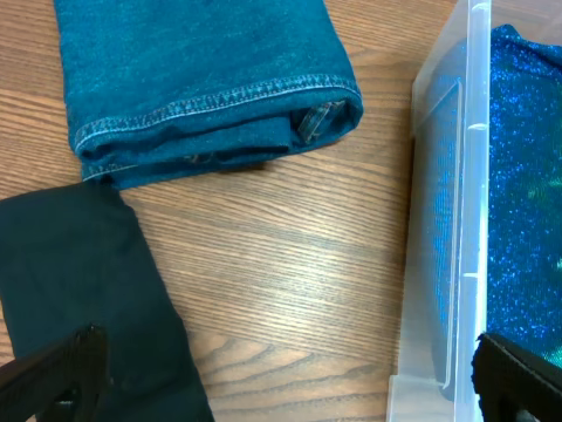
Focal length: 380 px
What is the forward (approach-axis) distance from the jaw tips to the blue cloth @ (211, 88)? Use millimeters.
Roughly 199 millimeters ahead of the tips.
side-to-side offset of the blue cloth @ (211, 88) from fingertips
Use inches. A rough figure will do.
2 inches left, approximately.
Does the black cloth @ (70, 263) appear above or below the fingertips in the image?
In the image, the black cloth @ (70, 263) is above the fingertips.
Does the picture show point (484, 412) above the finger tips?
No.
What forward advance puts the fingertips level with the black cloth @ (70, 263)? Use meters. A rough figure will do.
0.14 meters ahead.
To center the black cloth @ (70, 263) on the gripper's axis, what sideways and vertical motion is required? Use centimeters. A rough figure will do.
The alignment correction needed for the black cloth @ (70, 263) in the tool frame is 15 centimeters left and 7 centimeters down.
